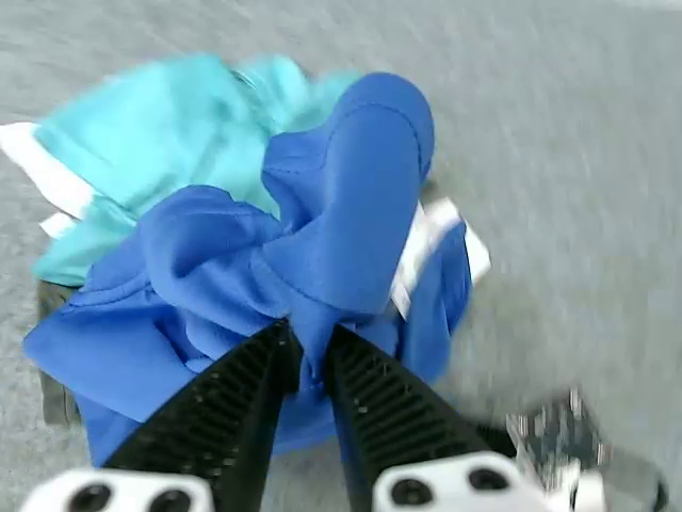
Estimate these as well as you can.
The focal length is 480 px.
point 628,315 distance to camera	40 cm
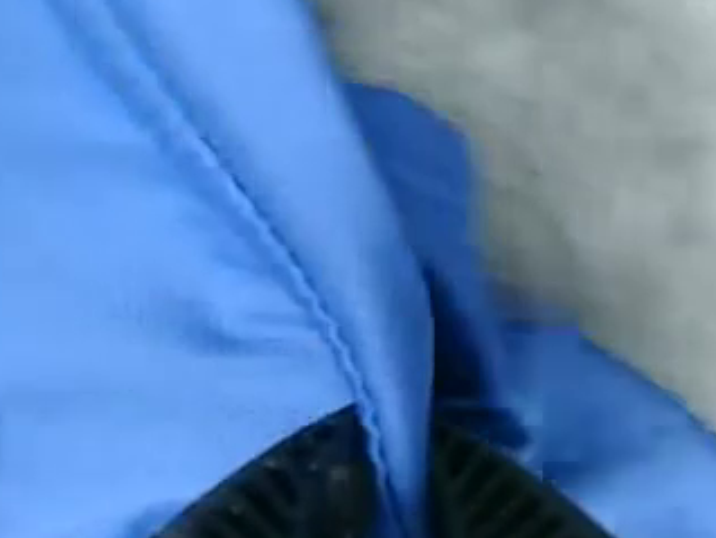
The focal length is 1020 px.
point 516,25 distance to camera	14 cm
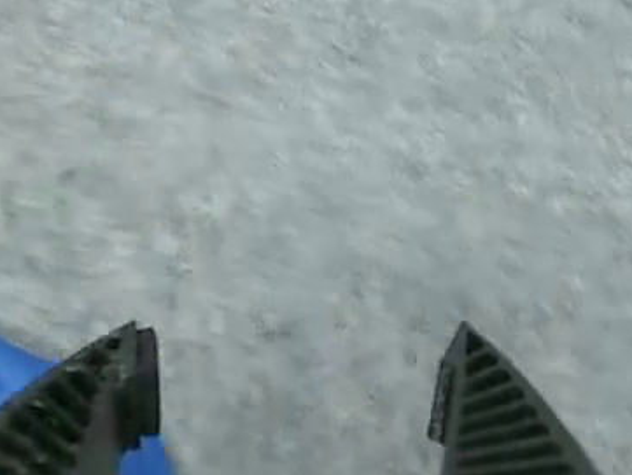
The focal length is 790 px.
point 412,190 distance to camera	26 cm
